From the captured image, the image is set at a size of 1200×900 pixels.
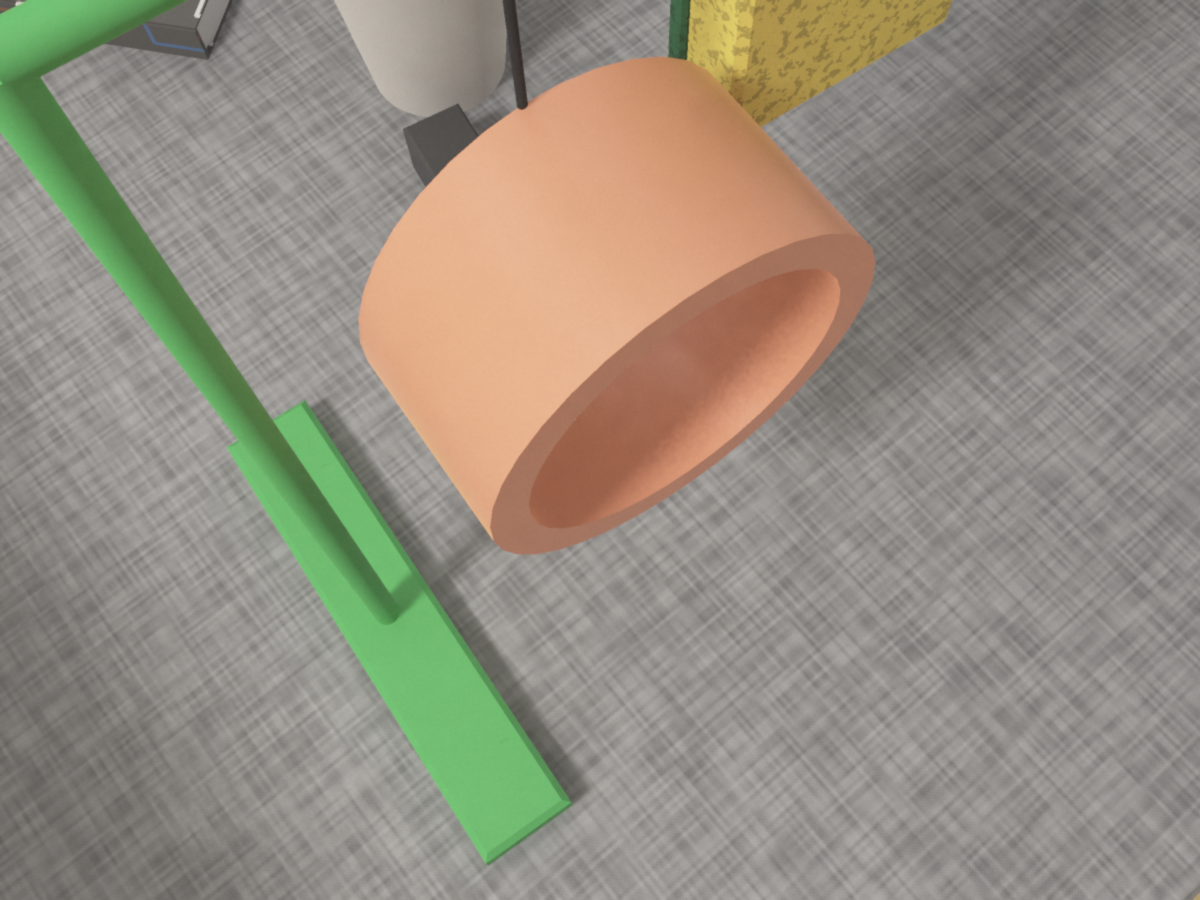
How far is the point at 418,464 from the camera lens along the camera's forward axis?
1.349 feet

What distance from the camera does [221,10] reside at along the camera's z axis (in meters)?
0.487

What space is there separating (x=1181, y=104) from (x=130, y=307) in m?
0.397

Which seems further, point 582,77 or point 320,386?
point 320,386

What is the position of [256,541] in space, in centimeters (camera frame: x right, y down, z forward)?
(-11.4, 3.0, 40.2)

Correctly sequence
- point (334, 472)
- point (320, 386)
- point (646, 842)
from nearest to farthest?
point (646, 842) → point (334, 472) → point (320, 386)

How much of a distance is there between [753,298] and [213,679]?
0.724ft

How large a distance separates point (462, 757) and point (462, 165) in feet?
0.675

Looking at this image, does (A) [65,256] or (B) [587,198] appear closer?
(B) [587,198]

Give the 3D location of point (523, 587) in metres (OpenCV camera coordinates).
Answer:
(-0.025, 0.045, 0.394)

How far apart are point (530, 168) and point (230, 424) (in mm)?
78

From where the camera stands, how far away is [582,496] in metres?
0.268

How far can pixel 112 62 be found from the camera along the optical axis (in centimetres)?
48.0

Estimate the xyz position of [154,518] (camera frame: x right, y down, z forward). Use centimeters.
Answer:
(-14.9, 2.3, 40.6)

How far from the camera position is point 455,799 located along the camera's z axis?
35.7cm

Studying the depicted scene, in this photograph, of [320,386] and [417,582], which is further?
[320,386]

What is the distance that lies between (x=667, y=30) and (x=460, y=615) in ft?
0.807

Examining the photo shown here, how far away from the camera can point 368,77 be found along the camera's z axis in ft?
1.554

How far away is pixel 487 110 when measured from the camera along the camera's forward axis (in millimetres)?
466

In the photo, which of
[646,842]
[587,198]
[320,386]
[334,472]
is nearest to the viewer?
[587,198]

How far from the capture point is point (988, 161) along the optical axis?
45.2 centimetres

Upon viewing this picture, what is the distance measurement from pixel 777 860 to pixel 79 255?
12.69 inches

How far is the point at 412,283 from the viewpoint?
0.219 meters
